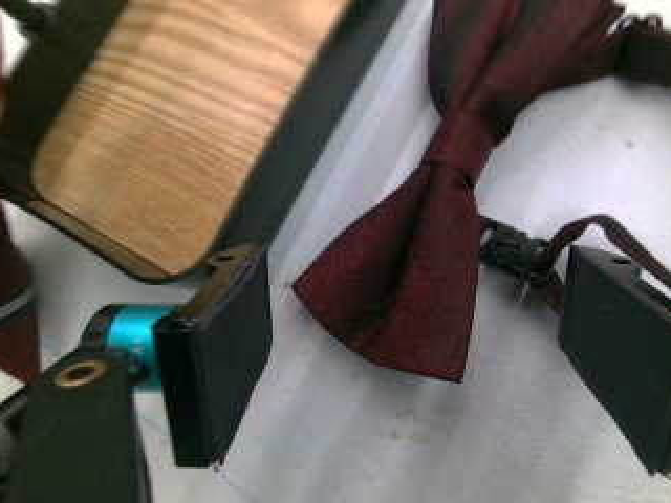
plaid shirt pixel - No plaid shirt in view
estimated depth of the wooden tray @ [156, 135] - 161 millimeters
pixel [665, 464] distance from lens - 64 millimeters
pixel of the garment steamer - Not in frame
